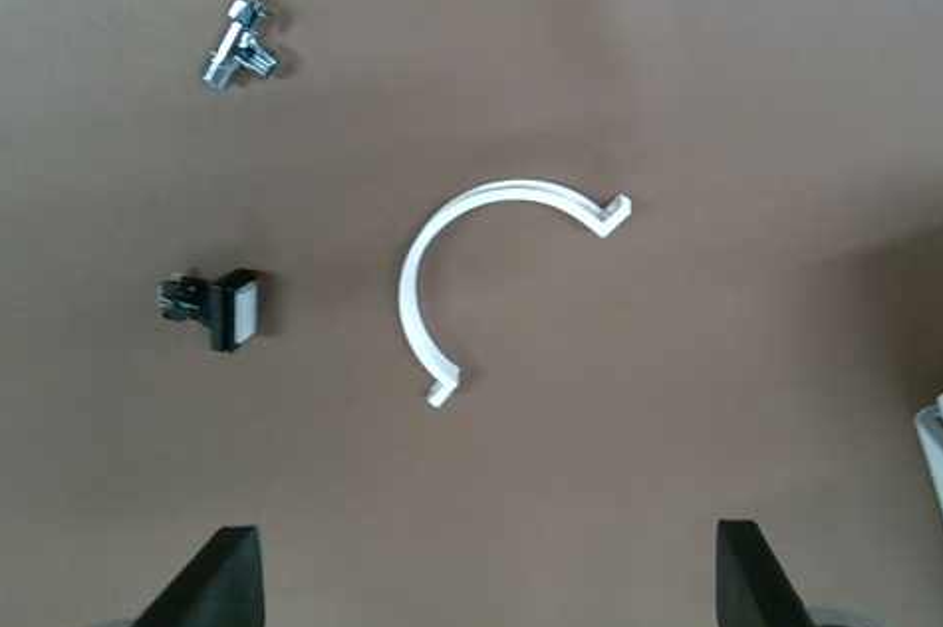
[request] Teleop check — nudging the hand 6 in forward, would it still be short of the white curved clip at [600, 219]? (yes/no)
[reply] Yes.
[request] To aim straight at the white curved clip at [600, 219], how far up or down in the gripper's frame should the gripper travel? Report lengths in inches.
[reply] Up: 2.0 in.
[request] left or right to line up w/ the white curved clip at [600, 219]?
[reply] Right.
